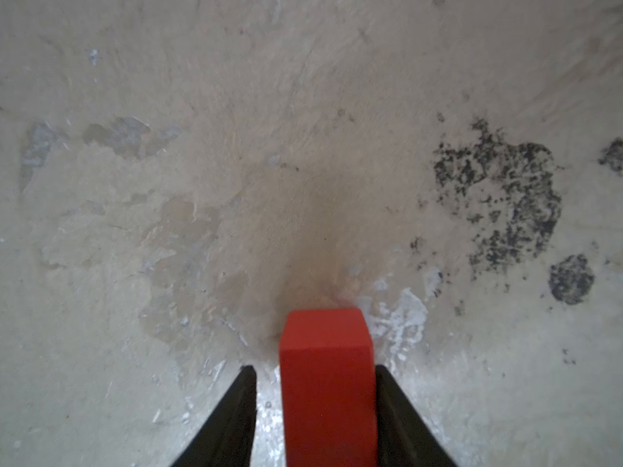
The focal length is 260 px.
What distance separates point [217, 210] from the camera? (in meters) That's 0.109m.
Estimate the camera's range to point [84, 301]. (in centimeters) Estimated at 11.3cm.
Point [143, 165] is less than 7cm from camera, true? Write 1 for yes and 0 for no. 0
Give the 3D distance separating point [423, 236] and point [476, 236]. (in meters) Just about 0.021m.
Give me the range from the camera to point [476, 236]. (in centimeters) Approximately 10.7cm.
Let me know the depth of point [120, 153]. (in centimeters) The depth is 10.8cm.
